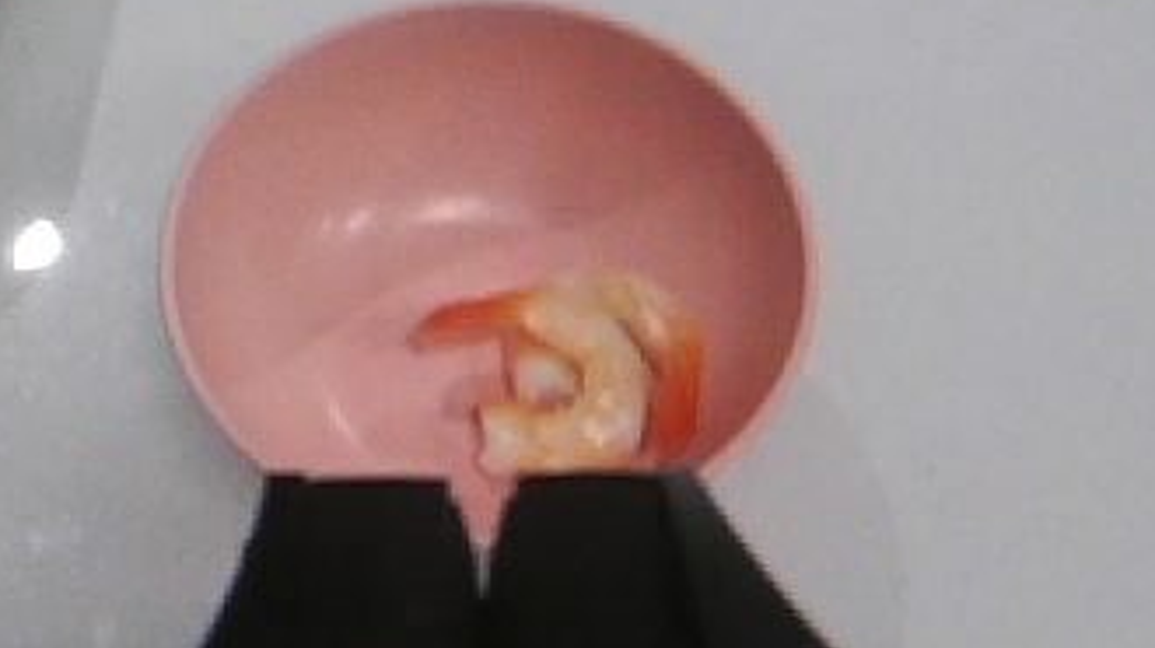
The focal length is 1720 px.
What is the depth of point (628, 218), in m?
0.404
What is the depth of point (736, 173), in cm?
37.8
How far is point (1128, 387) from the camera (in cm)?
40.2
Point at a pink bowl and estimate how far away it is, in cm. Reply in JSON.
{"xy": [442, 152], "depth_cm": 40.9}
